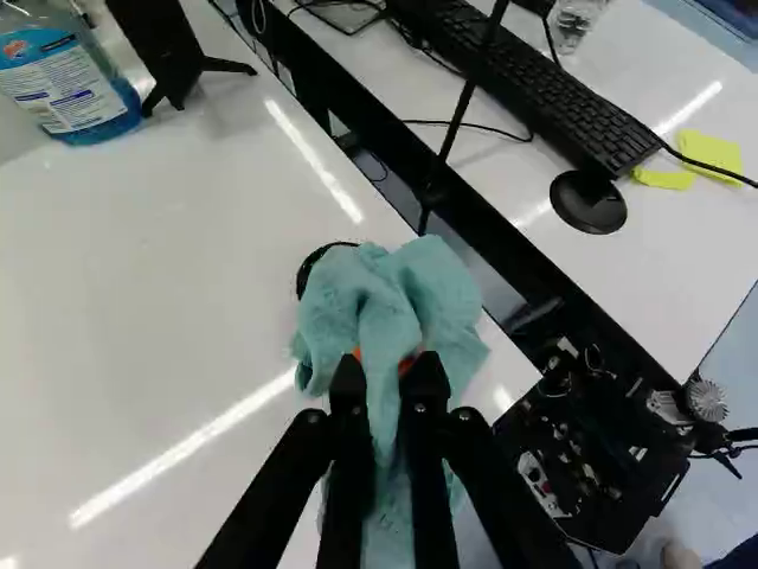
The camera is 26 cm above the table.
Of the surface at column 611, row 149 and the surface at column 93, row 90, the surface at column 93, row 90 is higher.
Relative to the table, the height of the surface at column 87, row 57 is 8 cm.
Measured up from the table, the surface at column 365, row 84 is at 0 cm.
